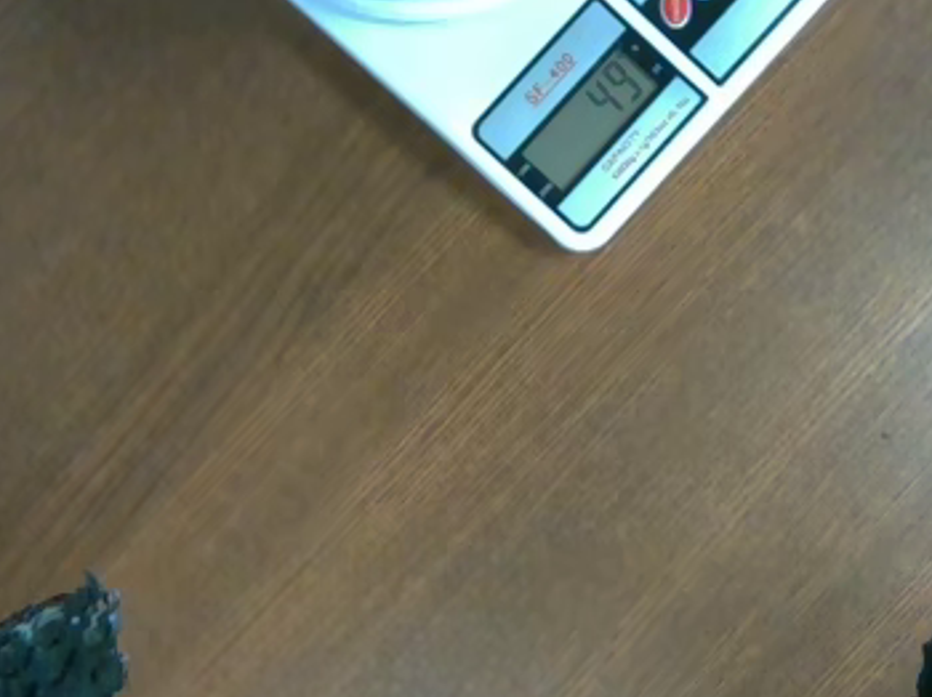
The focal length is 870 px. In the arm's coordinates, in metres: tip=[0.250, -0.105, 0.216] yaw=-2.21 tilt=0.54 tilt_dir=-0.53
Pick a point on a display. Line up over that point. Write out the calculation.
Display: at (613, 94)
Going straight down, the gripper lands at: (573, 484)
Gap right in the image ≈ 0.014 m
Gap up in the image ≈ 0.140 m
Image right, in the arm's axes = (cos(yaw), sin(yaw)) = (cos(-2.21), sin(-2.21)) = (-0.597, -0.803)
Image up, in the arm's axes = (-sin(yaw), cos(yaw)) = (0.803, -0.597)
Move = gap right × image right + gap up × image up = 0.014 × (-0.597, -0.803) + 0.140 × (0.803, -0.597) = (0.104, -0.095) m
Target = tip + move = (0.250, -0.105) + (0.104, -0.095) = (0.354, -0.200) m
Distance to move = √(0.104² + (-0.095)²) = 0.141 m
Lined up to begin with (within 0.02 m)? 0.141 ≥ 0.02, so no
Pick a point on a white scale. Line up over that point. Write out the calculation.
White scale: at (571, 54)
Going straight down, the gripper lands at: (573, 484)
Gap right in the image ≈ -0.001 m
Gap up in the image ≈ 0.154 m
Image right, in the arm's axes = (cos(yaw), sin(yaw)) = (cos(-2.21), sin(-2.21)) = (-0.597, -0.803)
Image up, in the arm's axes = (-sin(yaw), cos(yaw)) = (0.803, -0.597)
Move = gap right × image right + gap up × image up = -0.001 × (-0.597, -0.803) + 0.154 × (0.803, -0.597) = (0.124, -0.091) m
Target = tip + move = (0.250, -0.105) + (0.124, -0.091) = (0.374, -0.196) m
Distance to move = √(0.124² + (-0.091)²) = 0.154 m
Lined up to begin with (within 0.02 m)? 0.154 ≥ 0.02, so no
